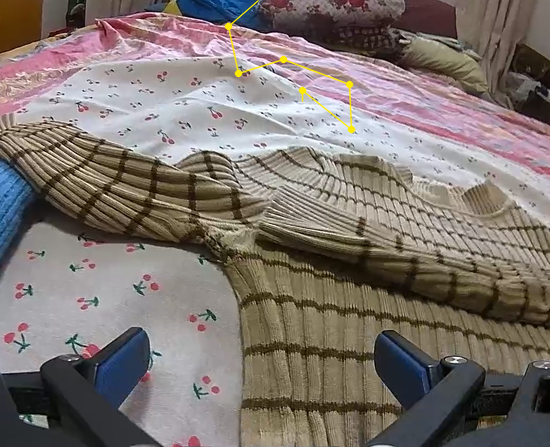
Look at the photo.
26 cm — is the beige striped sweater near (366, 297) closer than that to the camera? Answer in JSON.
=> {"estimate": true}
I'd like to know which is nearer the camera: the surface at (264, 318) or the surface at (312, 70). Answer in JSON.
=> {"estimate": "surface at (264, 318)"}
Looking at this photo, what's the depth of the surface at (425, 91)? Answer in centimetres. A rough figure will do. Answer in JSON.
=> {"estimate_cm": 84}
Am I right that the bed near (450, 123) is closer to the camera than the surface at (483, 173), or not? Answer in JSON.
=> {"estimate": false}
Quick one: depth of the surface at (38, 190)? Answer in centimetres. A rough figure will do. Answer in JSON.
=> {"estimate_cm": 21}
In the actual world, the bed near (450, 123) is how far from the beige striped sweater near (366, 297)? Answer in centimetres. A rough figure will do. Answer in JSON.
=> {"estimate_cm": 56}
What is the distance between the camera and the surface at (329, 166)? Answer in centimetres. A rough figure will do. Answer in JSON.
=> {"estimate_cm": 34}
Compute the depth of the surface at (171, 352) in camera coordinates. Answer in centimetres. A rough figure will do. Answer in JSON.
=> {"estimate_cm": 17}
